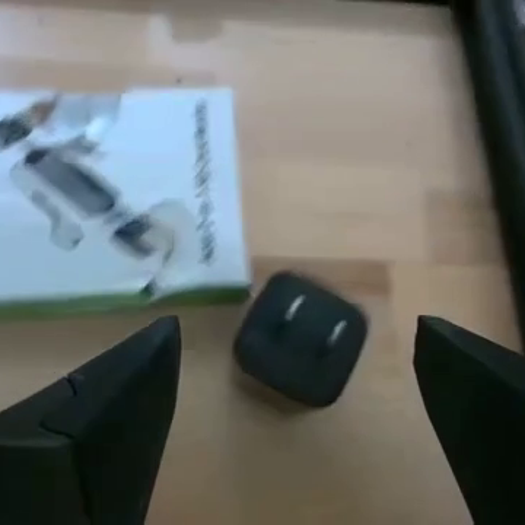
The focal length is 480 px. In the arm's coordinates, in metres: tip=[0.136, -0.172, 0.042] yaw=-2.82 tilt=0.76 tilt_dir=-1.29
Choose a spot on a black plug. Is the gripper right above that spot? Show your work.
Black plug: at (301, 355)
Going straight down, the gripper lands at: (290, 371)
Offset right in the picture ≈ 0.003 m
Offset up in the picture ≈ 0.005 m
Picture right, in the arm's axes = (cos(yaw), sin(yaw)) = (cos(-2.82), sin(-2.82)) = (-0.949, -0.316)
Picture up, in the arm's axes = (-sin(yaw), cos(yaw)) = (0.316, -0.949)
Move = offset right * picture right + offset up * picture up = 0.003 * (-0.949, -0.316) + 0.005 * (0.316, -0.949) = (-0.001, -0.006) m
Goal = tip + move = (0.136, -0.172) + (-0.001, -0.006) = (0.135, -0.178) m
Length of the move = sqrt((-0.001)^2 + (-0.006)^2) = 0.006 m
Lined up (within 0.02 m)? 0.006 < 0.02, so yes
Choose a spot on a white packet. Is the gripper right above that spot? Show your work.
White packet: at (69, 203)
Going straight down, the gripper lands at: (290, 371)
Offset right in the picture ≈ -0.077 m
Offset up in the picture ≈ 0.058 m
Picture right, in the arm's axes = (cos(yaw), sin(yaw)) = (cos(-2.82), sin(-2.82)) = (-0.949, -0.316)
Picture up, in the arm's axes = (-sin(yaw), cos(yaw)) = (0.316, -0.949)
Move = offset right * picture right + offset up * picture up = -0.077 * (-0.949, -0.316) + 0.058 * (0.316, -0.949) = (0.091, -0.031) m
Goal = tip + move = (0.136, -0.172) + (0.091, -0.031) = (0.227, -0.203) m
Length of the move = sqrt(0.091^2 + (-0.031)^2) = 0.096 m
Lined up (within 0.02 m)? 0.096 >= 0.02, so no
